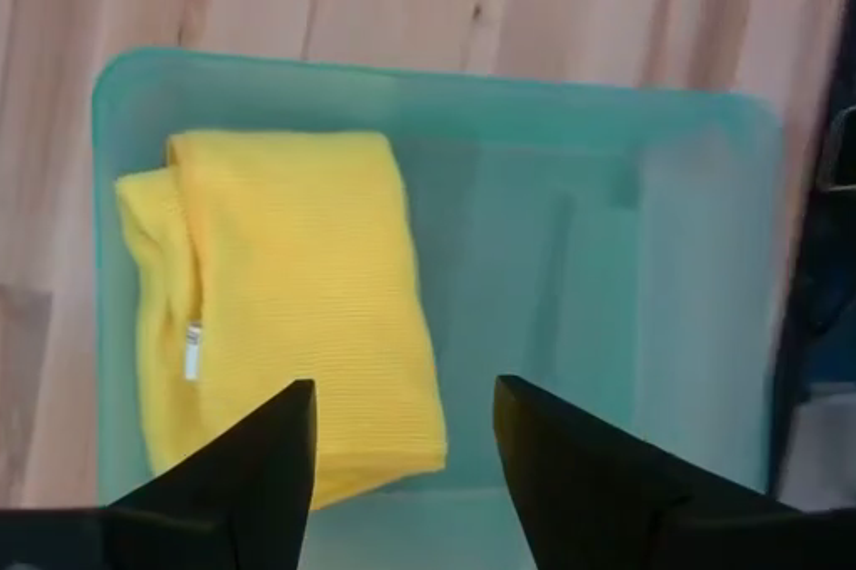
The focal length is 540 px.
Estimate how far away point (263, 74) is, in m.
0.24
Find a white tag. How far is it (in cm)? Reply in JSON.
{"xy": [191, 327], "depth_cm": 19.1}
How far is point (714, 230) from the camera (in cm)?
28.3
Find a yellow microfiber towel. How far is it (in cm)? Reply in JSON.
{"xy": [267, 232], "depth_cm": 19.3}
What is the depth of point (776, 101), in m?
0.28
